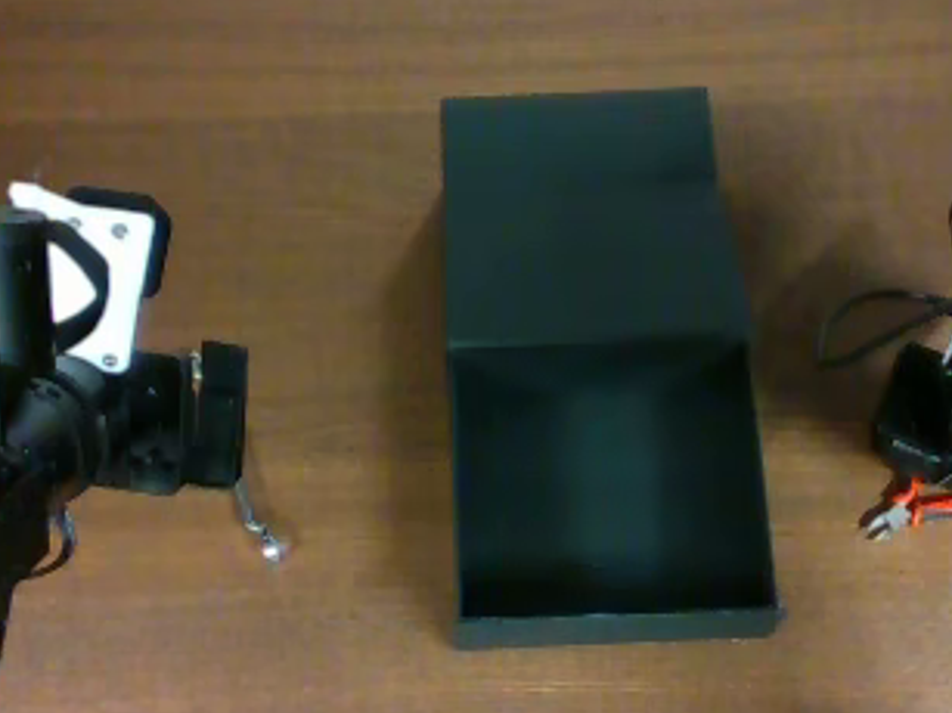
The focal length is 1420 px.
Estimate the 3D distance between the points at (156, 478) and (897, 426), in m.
0.449
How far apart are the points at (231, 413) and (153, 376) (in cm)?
4.0
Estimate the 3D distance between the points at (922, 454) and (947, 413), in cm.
3.7
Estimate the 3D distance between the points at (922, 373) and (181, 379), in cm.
46.7
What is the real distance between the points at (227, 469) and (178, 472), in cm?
2.6
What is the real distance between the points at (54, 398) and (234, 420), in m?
0.092
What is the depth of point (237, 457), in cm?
64.2
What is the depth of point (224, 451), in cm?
64.2
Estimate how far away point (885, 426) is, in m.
0.848
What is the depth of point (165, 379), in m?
0.616
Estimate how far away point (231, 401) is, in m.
0.636
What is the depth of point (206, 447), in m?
0.643
